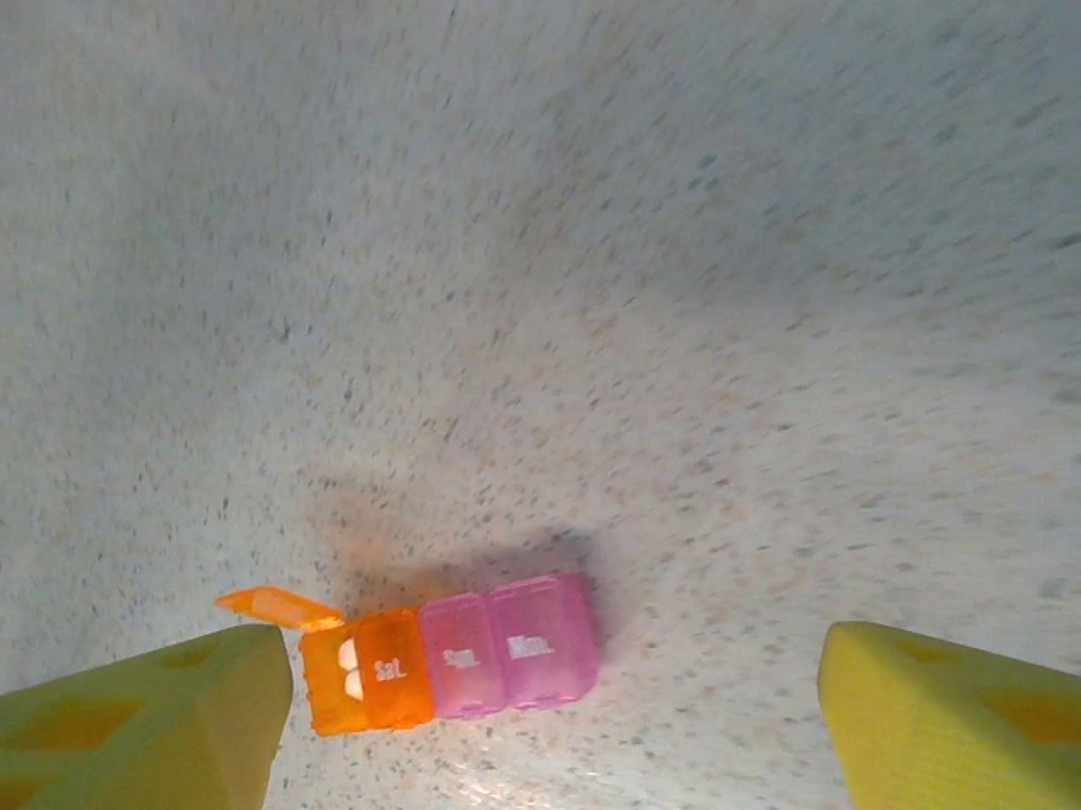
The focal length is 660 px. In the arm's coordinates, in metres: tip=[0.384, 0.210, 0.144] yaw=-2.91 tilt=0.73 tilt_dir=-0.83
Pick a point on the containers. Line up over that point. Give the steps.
Containers: pixel (446, 662)
Spot straight below the gripper: (719, 578)
Offset right in the picture ~ -0.088 m
Offset up in the picture ~ -0.029 m
Picture right, in the arm's axes = (cos(yaw), sin(yaw)) = (cos(-2.91), sin(-2.91)) = (-0.973, -0.230)
Picture up, in the arm's axes = (-sin(yaw), cos(yaw)) = (0.230, -0.973)
Move = offset right * picture right + offset up * picture up = -0.088 * (-0.973, -0.230) + (-0.029) * (0.230, -0.973) = (0.079, 0.048) m
Target = tip + move = (0.384, 0.210) + (0.079, 0.048) = (0.463, 0.258) m
Distance to move = sqrt(0.079**2 + 0.048**2) = 0.092 m
Lined up before moving (within 0.02 m)? 0.092 >= 0.02, so no
